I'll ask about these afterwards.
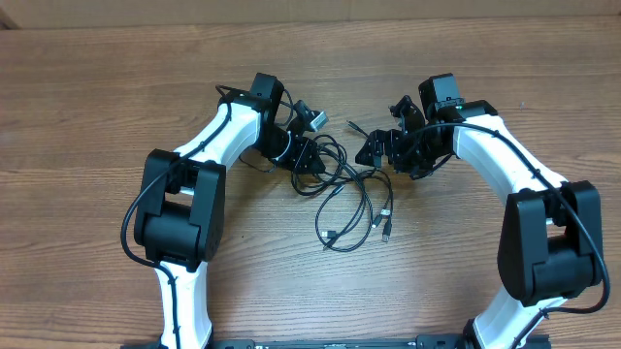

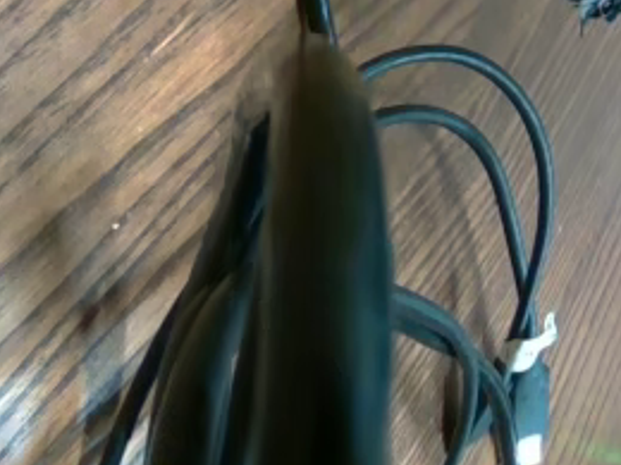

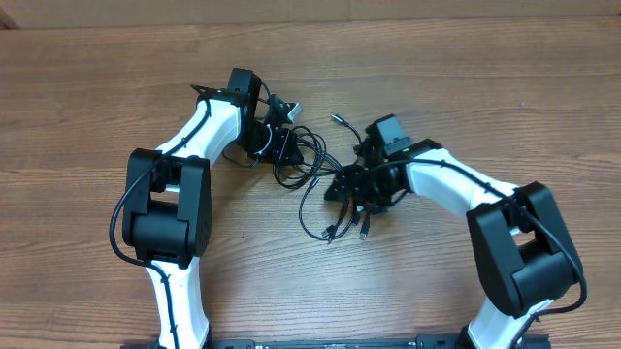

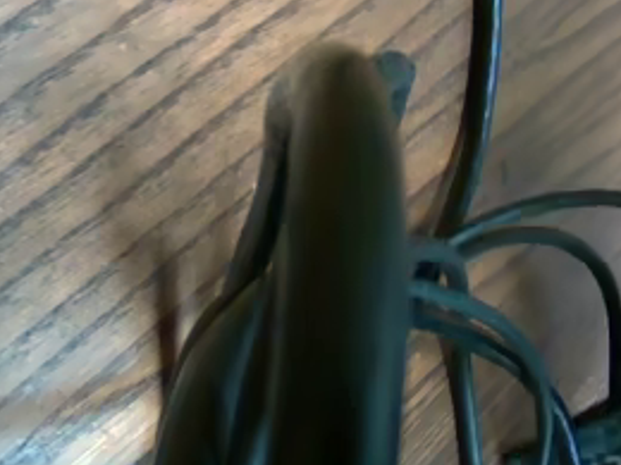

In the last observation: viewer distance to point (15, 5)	4.0in
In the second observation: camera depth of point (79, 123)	5.1in
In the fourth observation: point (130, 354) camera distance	4.7in
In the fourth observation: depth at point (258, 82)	5.3in
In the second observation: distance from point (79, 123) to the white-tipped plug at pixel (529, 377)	7.0in
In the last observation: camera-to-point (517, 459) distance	8.3in
